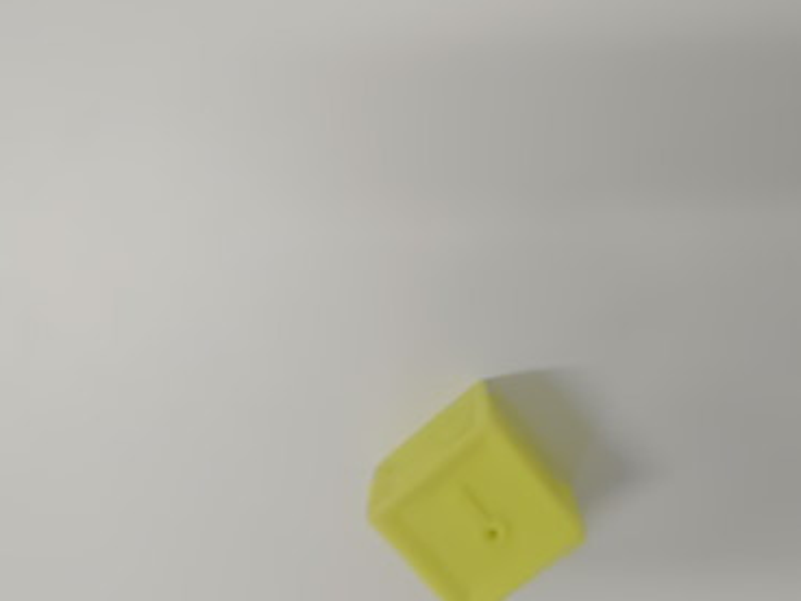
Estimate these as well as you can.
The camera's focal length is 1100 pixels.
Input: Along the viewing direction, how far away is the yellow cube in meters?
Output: 0.365 m
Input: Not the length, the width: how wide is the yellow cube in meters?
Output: 0.056 m
